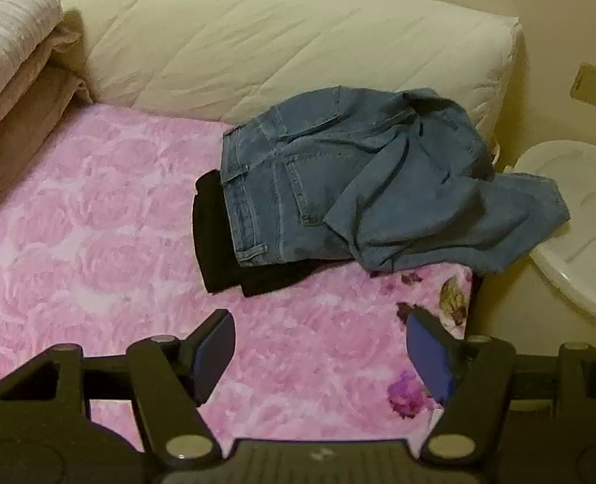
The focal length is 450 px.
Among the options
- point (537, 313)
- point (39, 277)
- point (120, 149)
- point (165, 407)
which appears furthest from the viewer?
point (120, 149)

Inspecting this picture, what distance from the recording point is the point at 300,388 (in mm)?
535

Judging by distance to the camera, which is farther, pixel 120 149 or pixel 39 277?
pixel 120 149

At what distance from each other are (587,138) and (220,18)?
2.811 ft

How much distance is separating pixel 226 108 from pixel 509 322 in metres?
0.709

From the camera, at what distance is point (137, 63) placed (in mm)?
837

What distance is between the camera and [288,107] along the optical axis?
0.753m

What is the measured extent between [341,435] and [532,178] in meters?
0.568

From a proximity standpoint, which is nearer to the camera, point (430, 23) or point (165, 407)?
point (165, 407)

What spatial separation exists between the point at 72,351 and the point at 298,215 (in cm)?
53.5

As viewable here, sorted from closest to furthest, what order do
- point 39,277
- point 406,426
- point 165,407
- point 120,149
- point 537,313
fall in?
point 165,407, point 406,426, point 39,277, point 537,313, point 120,149

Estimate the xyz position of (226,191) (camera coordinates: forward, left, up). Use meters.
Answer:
(0.698, 0.113, 0.078)

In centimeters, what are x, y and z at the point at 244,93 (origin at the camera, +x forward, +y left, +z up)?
(80.6, 10.2, 27.6)

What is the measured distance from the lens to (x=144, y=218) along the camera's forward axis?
2.359 ft

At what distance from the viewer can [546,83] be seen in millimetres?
824

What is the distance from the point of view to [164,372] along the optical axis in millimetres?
88

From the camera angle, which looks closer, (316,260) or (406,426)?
(406,426)

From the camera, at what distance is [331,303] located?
0.613 meters

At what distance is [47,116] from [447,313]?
2.842 ft

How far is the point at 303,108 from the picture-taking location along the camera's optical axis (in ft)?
2.423

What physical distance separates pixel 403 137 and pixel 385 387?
0.389 m

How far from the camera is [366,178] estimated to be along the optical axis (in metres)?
0.653

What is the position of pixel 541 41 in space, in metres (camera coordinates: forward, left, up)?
(0.761, -0.499, 0.410)
